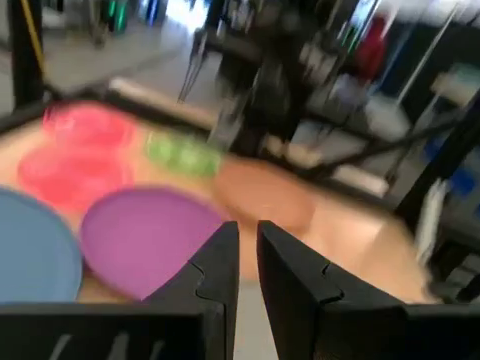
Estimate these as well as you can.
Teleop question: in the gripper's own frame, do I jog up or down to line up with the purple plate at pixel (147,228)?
Shift down.
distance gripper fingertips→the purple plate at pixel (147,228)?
The fingertips are 13.2 inches from the purple plate.
